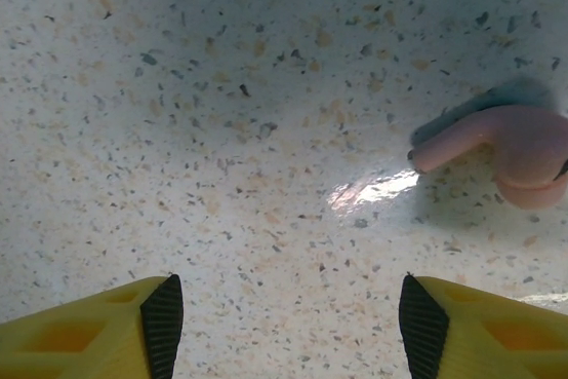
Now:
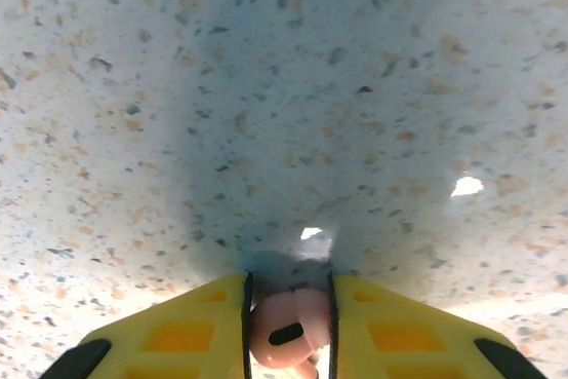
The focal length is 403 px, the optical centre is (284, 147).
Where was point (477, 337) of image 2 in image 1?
on the gripper
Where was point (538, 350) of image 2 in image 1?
out of view
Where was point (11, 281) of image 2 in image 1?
[208, 41]
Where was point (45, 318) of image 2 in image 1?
[240, 87]
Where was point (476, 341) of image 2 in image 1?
on the gripper
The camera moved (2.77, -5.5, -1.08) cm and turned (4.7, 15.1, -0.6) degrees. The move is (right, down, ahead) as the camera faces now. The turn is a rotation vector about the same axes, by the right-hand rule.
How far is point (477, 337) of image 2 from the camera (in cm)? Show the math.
Match in image 1: it moves with the camera, so can't triangulate
Depth by eye ≈ 6.2 cm
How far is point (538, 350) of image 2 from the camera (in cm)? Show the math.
Match in image 1: out of view, so can't triangulate
Depth by eye ≈ 9.3 cm
